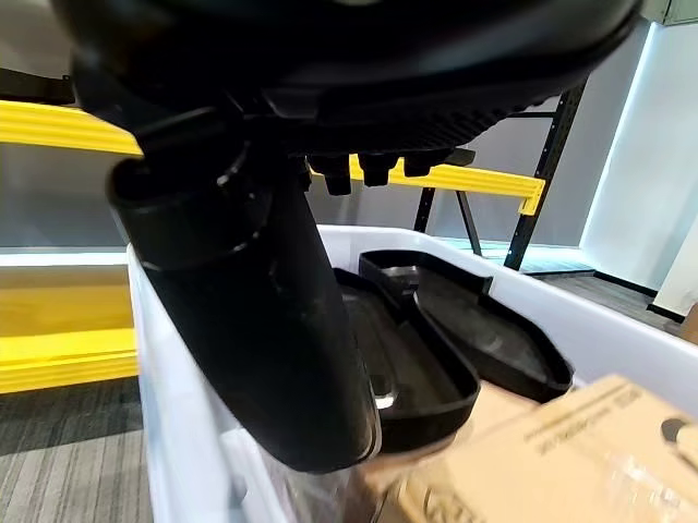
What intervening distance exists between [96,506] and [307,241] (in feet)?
2.40

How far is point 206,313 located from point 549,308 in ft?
1.29

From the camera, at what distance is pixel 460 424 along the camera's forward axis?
8.94 inches

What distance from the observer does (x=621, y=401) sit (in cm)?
24.7

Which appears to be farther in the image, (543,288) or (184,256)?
(543,288)

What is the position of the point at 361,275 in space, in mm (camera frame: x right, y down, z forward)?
(21, 9, 467)

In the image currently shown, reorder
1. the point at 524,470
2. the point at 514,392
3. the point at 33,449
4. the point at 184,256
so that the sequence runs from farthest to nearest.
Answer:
the point at 33,449, the point at 514,392, the point at 524,470, the point at 184,256

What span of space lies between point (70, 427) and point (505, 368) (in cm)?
83.4

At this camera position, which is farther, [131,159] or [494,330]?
[494,330]

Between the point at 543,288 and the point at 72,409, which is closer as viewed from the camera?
the point at 543,288

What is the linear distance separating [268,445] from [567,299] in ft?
1.23

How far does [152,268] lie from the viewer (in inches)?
2.17

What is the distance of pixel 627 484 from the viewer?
171mm

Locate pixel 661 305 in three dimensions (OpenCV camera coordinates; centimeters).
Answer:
(155.6, 18.7, 160.9)

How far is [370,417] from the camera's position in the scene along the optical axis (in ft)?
0.28

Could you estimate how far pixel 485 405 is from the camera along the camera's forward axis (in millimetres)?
266

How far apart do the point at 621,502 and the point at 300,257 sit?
0.21 m

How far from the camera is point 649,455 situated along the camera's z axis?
19.4 cm

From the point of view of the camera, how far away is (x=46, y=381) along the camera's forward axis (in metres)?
0.50

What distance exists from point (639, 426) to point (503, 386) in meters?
0.09

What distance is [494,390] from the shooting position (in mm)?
286

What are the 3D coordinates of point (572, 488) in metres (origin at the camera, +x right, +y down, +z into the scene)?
(0.115, 0.113, 0.166)

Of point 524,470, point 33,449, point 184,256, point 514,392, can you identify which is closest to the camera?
point 184,256
